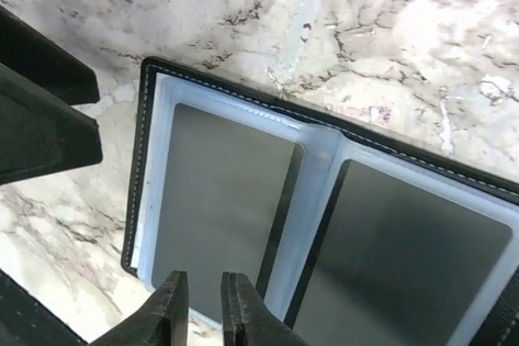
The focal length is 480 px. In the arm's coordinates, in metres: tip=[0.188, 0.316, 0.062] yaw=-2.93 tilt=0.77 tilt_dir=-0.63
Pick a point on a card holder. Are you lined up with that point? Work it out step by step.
Card holder: pixel (404, 252)
Where the gripper would land if it went straight down: (263, 244)
Gap right in the picture: about 0.051 m
Gap up in the picture: about 0.008 m
Picture right, in the arm's axes = (cos(yaw), sin(yaw)) = (cos(-2.93), sin(-2.93)) = (-0.978, -0.210)
Picture up, in the arm's axes = (-sin(yaw), cos(yaw)) = (0.210, -0.978)
Move = gap right * picture right + gap up * picture up = 0.051 * (-0.978, -0.210) + 0.008 * (0.210, -0.978) = (-0.048, -0.019) m
Target = tip + move = (0.188, 0.316) + (-0.048, -0.019) = (0.140, 0.297) m
Length of the move = sqrt((-0.048)^2 + (-0.019)^2) = 0.052 m
Lined up (within 0.02 m)? 0.052 >= 0.02, so no
